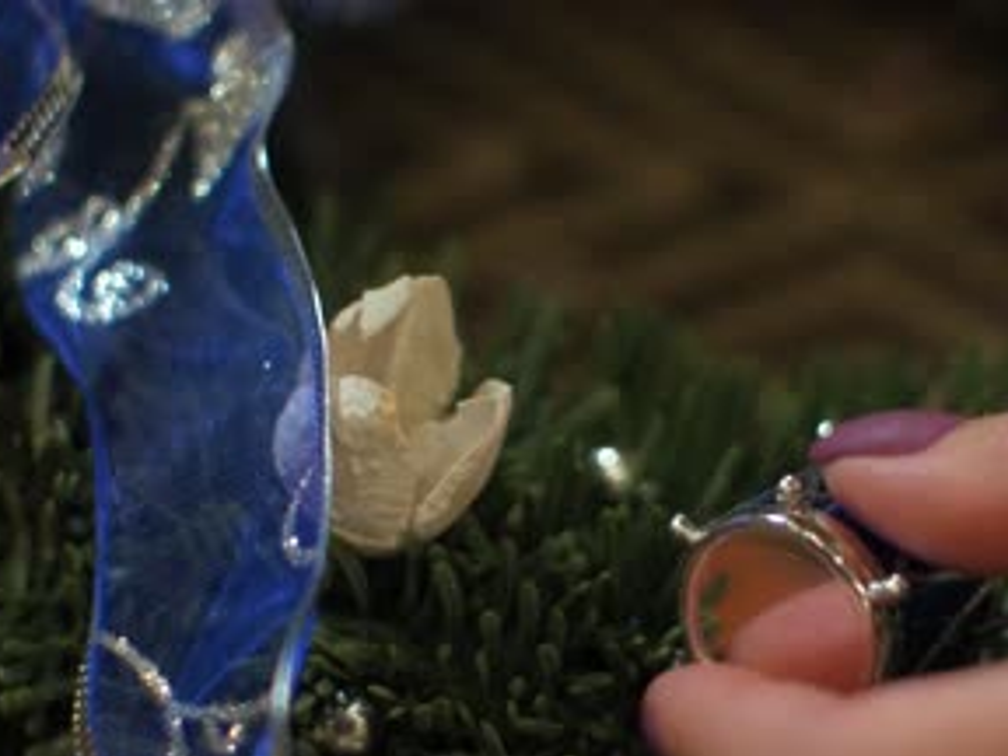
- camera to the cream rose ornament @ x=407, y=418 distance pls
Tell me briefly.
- Looks like 35.3 centimeters.
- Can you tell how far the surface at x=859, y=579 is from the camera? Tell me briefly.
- 32.5 centimeters from the camera.
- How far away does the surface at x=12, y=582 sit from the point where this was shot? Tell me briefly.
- About 35.7 centimeters from the camera.
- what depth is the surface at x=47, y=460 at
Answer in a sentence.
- The depth is 36.4 centimeters.
